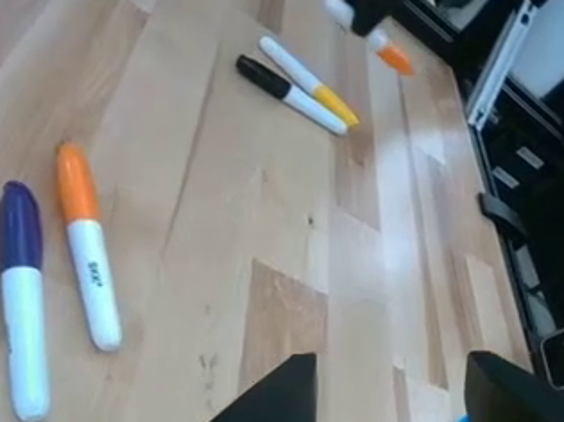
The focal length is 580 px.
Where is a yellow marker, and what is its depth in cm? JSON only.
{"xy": [294, 68], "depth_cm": 40.3}
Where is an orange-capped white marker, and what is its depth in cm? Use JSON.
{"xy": [76, 179], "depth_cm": 22.7}
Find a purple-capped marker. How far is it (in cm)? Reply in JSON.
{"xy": [20, 219], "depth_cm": 20.1}
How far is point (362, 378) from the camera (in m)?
0.292
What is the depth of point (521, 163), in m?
0.783
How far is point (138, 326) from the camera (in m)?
0.224
